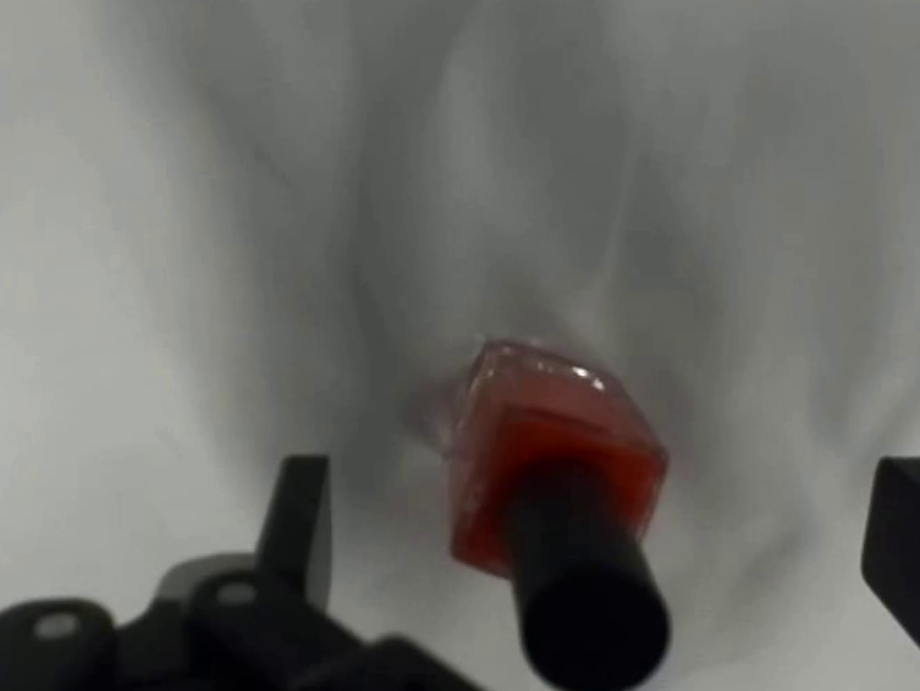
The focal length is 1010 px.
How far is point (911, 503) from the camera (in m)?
0.15
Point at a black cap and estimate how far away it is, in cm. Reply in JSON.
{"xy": [594, 621], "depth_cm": 11.5}
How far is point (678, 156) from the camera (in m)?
0.18
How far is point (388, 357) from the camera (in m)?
0.19
